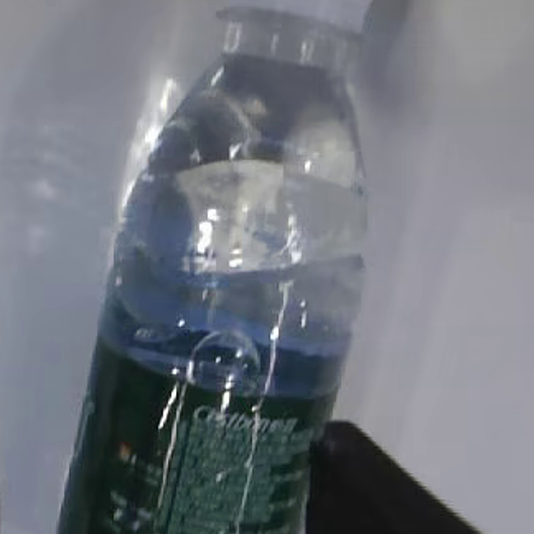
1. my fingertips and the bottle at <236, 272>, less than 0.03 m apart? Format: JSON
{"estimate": false}
